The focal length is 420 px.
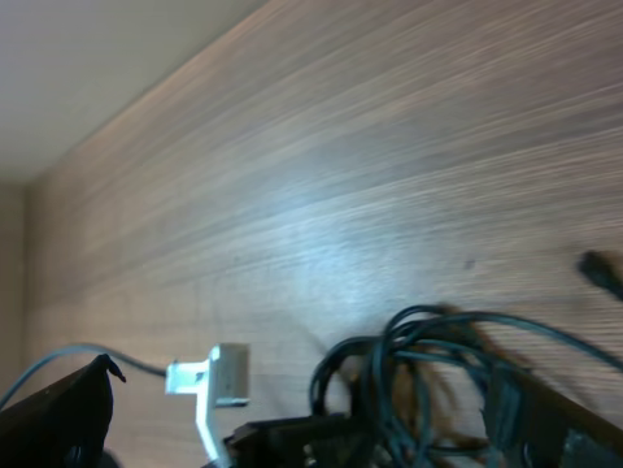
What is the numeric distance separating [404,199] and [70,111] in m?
0.56

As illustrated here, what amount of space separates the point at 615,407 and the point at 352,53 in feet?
1.04

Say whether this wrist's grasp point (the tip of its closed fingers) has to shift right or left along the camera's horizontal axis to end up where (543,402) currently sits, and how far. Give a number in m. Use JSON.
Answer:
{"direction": "right", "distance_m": 0.044}

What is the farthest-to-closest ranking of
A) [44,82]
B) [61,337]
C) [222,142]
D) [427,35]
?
[61,337], [44,82], [222,142], [427,35]

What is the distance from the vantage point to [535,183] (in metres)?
0.27

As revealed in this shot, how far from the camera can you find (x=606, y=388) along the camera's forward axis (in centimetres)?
24.0

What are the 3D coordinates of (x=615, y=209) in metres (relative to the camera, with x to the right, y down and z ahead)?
(0.174, -0.014, 0.242)

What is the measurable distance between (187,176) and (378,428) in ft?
1.18

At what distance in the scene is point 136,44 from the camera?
19.70 inches

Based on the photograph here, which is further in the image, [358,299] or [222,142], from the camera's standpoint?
[222,142]

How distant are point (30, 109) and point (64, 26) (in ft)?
0.73

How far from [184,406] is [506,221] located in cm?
40.9

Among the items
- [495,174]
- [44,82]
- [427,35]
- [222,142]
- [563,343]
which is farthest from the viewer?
[44,82]

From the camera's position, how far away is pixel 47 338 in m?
0.79

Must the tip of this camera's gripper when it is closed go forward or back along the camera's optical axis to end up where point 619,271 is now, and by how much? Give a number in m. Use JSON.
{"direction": "forward", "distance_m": 0.144}

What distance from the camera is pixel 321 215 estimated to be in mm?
379

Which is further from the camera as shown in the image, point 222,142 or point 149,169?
point 149,169

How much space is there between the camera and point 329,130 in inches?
14.94

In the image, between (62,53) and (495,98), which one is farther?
(62,53)

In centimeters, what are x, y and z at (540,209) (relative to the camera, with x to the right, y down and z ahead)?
(14.5, -1.5, 26.7)

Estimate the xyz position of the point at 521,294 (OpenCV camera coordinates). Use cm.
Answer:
(13.4, 3.9, 27.1)

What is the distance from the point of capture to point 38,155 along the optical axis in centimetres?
77.1

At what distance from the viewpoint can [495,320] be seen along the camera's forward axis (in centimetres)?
28.0

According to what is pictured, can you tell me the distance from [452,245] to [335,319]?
0.12 m

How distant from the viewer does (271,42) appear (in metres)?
0.43

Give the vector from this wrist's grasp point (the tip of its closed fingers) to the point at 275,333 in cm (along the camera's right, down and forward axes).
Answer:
(-3.3, 6.1, 31.1)

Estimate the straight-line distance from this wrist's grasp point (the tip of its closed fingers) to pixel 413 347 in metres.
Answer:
0.23
